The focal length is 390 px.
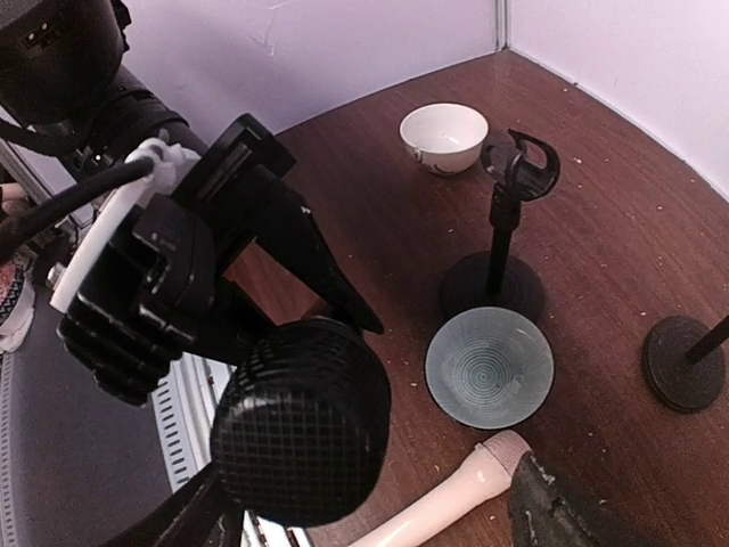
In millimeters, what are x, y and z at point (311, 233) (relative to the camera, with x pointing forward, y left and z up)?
(143, 22, 14)

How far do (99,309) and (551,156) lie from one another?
0.792 feet

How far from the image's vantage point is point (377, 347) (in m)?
0.394

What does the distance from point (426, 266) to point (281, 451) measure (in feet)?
1.266

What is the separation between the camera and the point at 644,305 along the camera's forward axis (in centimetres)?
35.7

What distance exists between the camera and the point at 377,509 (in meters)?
0.302

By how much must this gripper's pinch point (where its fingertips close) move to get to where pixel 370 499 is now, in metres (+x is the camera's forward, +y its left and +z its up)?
(0.216, 0.001, -0.152)

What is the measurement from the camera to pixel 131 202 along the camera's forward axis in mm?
76

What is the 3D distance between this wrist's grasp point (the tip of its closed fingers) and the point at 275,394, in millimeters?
46

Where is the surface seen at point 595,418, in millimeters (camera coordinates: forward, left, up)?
(307, -214, -141)

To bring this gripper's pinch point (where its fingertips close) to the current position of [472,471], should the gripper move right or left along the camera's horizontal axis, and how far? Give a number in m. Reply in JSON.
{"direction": "right", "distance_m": 0.080}

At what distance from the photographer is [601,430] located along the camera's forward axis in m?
0.299

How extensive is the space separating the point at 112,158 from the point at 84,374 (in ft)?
1.544

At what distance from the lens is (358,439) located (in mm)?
66

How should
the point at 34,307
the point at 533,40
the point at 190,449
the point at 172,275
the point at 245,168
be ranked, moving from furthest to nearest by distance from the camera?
1. the point at 533,40
2. the point at 34,307
3. the point at 190,449
4. the point at 245,168
5. the point at 172,275

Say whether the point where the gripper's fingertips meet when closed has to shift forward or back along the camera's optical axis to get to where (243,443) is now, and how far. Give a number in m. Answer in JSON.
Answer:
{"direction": "back", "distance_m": 0.026}

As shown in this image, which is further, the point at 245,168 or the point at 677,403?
the point at 677,403

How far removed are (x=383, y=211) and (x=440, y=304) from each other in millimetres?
159

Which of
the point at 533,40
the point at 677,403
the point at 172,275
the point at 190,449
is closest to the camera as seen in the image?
the point at 172,275

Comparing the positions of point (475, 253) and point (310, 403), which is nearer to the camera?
point (310, 403)

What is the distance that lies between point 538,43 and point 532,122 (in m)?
0.278

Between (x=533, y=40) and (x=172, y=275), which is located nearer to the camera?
(x=172, y=275)

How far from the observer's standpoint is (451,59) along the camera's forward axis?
0.757 metres

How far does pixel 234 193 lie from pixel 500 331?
0.275 metres

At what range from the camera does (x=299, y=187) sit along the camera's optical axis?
1.832 feet

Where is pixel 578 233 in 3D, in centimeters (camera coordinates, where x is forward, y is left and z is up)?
(42.7, -25.5, 4.7)

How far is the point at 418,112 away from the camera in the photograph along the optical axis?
51.0 cm
